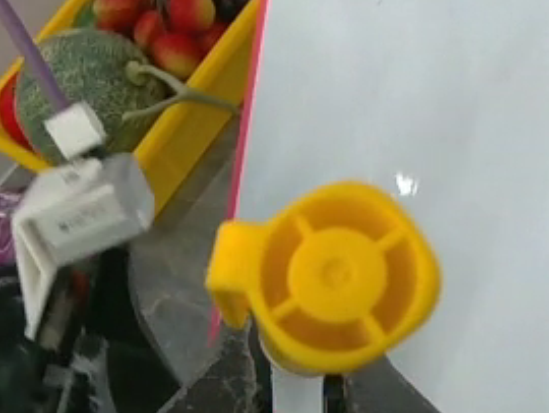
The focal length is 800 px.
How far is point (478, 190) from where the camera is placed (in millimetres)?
375

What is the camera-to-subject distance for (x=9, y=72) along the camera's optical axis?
762 millimetres

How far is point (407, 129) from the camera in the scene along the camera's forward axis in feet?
1.323

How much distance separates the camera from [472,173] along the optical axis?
0.377 meters

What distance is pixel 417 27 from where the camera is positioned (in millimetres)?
401

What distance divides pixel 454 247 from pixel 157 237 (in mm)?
320

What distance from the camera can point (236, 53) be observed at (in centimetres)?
64.7

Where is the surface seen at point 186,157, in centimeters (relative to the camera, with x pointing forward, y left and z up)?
(64.9, 7.1, 3.9)

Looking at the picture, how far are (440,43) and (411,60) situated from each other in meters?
0.018

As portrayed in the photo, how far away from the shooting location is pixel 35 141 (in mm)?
648

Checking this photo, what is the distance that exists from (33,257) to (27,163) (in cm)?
39.7

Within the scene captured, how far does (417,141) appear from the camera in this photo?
0.399 metres

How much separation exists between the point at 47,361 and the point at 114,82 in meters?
0.348

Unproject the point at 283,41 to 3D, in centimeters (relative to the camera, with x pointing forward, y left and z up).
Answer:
(46.4, -0.6, 9.5)

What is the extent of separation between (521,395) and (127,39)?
458mm

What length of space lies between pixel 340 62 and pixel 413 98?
5.4cm

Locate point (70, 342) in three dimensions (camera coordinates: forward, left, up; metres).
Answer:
(0.325, 0.082, -0.055)

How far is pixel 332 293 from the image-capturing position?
71 millimetres
